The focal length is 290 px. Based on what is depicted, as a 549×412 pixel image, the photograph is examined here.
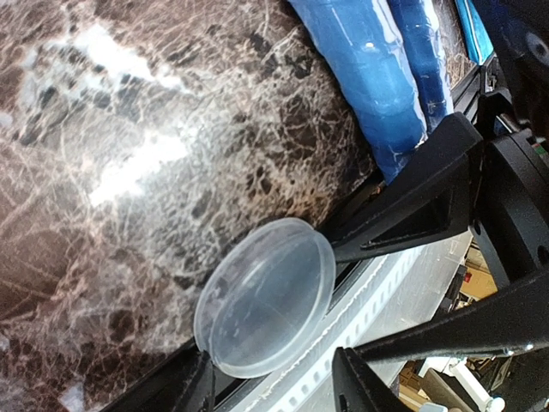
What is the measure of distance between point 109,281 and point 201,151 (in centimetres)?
4.0

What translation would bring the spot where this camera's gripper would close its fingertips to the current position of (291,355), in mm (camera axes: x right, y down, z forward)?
(8, 10, 23)

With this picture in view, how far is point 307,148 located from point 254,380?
0.105 metres

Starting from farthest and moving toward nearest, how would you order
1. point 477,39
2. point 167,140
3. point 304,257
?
point 477,39
point 304,257
point 167,140

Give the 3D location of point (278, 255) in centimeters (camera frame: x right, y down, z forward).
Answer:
(0.4, 1.6, 10.0)

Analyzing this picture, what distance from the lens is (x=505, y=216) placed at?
3.76 inches

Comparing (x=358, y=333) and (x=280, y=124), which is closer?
(x=280, y=124)

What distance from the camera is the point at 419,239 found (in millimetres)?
123

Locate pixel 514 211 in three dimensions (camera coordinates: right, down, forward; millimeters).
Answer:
(87, 2, 78)

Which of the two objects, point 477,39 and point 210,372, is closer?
point 210,372

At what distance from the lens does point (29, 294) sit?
4.9 cm

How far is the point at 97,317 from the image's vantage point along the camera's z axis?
0.206 ft

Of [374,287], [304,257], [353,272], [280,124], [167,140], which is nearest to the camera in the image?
[167,140]

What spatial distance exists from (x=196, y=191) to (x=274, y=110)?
3.3cm

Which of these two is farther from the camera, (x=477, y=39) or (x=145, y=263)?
(x=477, y=39)

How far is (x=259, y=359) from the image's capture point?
0.342ft

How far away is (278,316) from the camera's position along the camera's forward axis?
4.24 inches

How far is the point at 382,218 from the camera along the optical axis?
10.6 centimetres

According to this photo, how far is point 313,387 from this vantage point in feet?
0.556

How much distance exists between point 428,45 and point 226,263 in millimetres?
115

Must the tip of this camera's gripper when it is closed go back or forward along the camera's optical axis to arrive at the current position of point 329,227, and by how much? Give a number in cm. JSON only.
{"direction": "forward", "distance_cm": 3.1}

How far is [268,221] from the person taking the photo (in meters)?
0.096

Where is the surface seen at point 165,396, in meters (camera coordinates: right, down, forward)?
(-0.027, 0.050, 0.064)

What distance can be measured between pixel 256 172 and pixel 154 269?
4.0 centimetres

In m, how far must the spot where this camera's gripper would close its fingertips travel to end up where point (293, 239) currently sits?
0.044

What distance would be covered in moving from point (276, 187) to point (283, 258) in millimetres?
26

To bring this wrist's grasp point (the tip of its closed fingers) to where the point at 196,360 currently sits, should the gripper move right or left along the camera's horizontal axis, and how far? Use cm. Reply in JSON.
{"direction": "left", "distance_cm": 2.5}
